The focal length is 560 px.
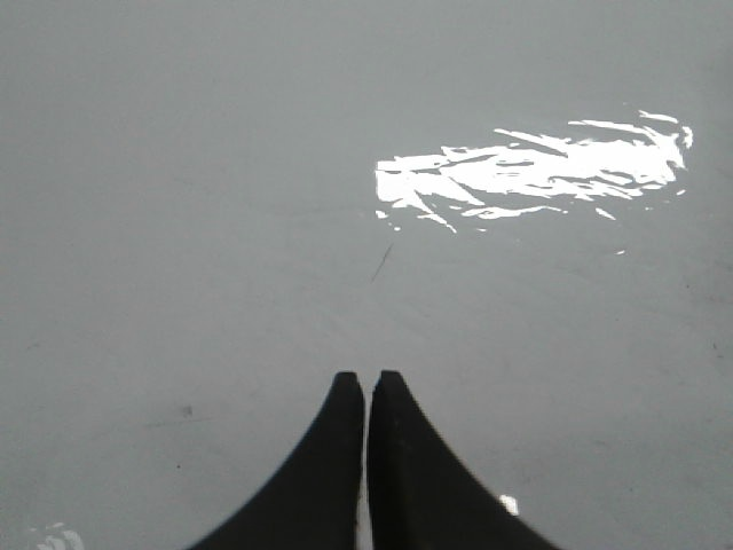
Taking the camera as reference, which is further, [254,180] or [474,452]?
[254,180]

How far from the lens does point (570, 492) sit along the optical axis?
0.621 feet

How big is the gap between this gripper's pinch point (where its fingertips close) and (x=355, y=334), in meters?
0.092

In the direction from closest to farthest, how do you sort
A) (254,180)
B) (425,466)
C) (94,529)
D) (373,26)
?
(425,466) < (94,529) < (254,180) < (373,26)

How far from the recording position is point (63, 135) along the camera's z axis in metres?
0.234

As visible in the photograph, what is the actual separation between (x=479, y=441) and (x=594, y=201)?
10.4 centimetres

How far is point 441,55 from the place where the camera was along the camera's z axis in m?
0.248

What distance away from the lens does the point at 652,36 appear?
25.2cm

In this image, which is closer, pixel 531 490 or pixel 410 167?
pixel 531 490

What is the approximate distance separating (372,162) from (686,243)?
125mm

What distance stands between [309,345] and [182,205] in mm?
76

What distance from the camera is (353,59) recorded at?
24.7cm

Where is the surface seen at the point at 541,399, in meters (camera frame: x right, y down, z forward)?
(0.061, 0.052, 0.199)

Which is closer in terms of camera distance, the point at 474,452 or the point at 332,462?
the point at 332,462

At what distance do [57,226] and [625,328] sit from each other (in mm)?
218

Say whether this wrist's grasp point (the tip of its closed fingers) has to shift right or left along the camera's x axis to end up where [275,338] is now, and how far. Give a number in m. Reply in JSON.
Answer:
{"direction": "left", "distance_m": 0.033}

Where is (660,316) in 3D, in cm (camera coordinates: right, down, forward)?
(10.7, 2.4, 20.8)

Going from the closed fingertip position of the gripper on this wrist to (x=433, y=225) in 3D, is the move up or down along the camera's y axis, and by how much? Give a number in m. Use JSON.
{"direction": "up", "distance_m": 0.044}

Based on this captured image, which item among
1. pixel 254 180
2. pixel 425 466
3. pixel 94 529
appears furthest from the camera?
pixel 254 180

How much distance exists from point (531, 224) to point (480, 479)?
0.316 feet

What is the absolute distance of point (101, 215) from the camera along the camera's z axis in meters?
0.223

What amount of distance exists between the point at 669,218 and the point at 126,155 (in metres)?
0.217

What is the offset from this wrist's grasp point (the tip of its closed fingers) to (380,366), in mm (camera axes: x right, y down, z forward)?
(5, 8, 88)

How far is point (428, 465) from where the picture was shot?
79mm

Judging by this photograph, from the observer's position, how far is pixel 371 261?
21.7 cm

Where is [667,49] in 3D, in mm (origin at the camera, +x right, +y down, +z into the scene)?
(131, -88, 249)

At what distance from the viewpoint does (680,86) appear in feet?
0.797
